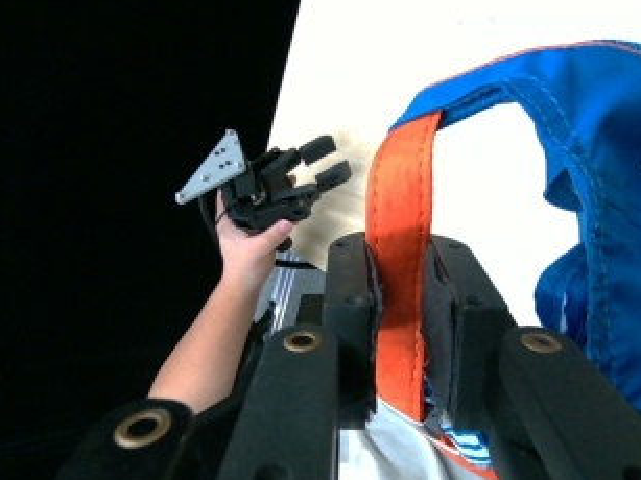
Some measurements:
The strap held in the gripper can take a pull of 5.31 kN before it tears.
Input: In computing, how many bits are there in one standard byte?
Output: Eight
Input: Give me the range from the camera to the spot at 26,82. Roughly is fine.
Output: about 104 cm
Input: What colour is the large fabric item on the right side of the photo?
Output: The fabric item is blue.
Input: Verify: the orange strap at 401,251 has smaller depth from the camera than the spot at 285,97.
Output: yes
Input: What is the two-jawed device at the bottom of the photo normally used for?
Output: Gripping and holding objects
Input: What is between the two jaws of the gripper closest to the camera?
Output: A fabric strap
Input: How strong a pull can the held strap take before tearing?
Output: 5.31 kN
